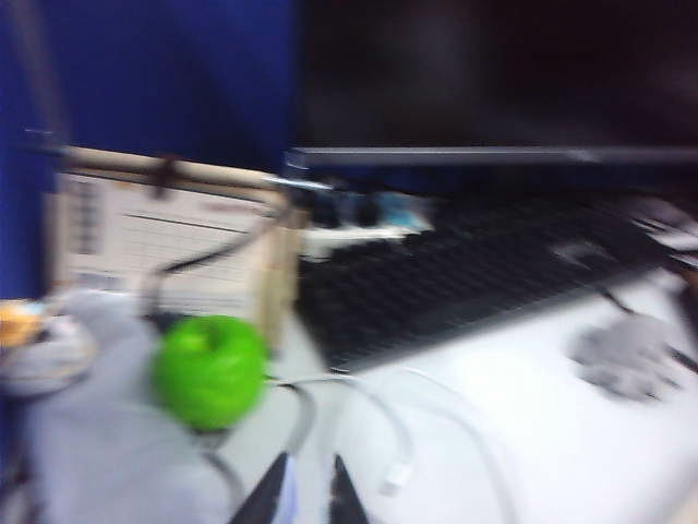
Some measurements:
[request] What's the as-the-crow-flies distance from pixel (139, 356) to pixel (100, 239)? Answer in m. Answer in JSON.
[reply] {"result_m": 0.112}
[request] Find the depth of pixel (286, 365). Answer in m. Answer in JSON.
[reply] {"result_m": 0.436}
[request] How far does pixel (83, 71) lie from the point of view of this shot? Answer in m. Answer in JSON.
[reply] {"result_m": 0.507}
